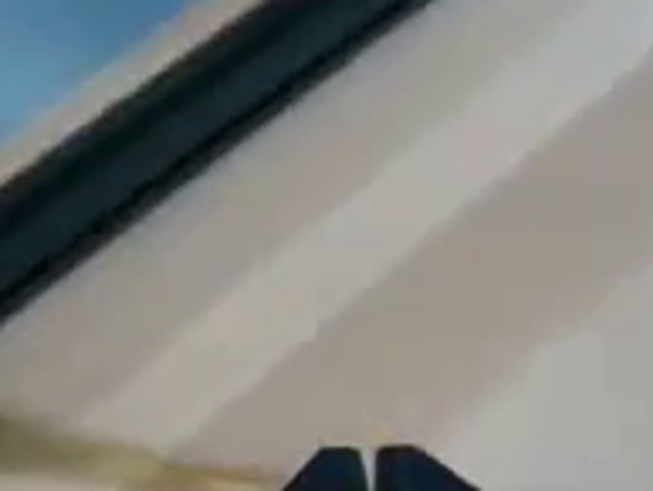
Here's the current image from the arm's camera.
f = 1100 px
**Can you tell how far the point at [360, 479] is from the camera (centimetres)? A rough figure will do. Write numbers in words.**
Ten centimetres

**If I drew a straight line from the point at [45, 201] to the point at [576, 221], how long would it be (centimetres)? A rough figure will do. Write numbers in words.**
Thirteen centimetres

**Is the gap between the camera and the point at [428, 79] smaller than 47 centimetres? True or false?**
True

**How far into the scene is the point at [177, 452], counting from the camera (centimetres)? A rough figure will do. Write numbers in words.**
Twenty-five centimetres

